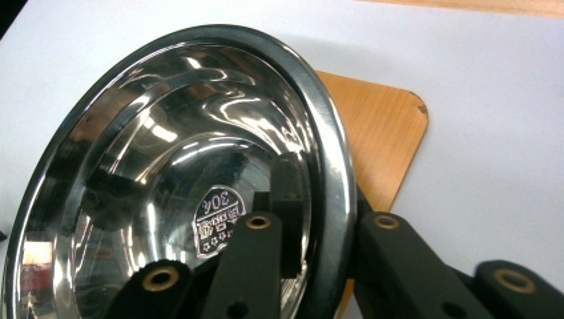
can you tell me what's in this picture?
a black gripper is holding the rim of a shiny metal bowl, with a wooden board behind it on a white surface.
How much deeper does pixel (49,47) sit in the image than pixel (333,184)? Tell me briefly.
In this image, pixel (49,47) is behind pixel (333,184) by roughly 8.3 inches.
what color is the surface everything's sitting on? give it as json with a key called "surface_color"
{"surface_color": "white"}
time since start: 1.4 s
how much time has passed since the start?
1.4 s
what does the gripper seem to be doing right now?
gripping a metal bowl by its rim
